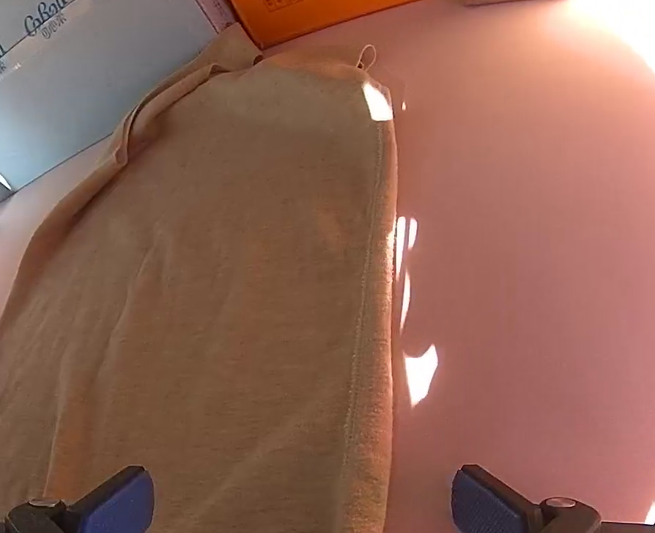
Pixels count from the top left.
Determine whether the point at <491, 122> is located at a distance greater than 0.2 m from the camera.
yes

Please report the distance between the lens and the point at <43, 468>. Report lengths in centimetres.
The camera is 22.4 cm from the point at <43, 468>.

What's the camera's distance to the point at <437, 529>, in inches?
The depth is 5.7 in.

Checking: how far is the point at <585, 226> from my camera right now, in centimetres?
Depth: 19.7 cm.

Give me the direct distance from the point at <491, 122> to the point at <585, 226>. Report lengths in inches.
Estimated: 3.5 in.

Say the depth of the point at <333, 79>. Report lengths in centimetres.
Maybe 30.5 cm.

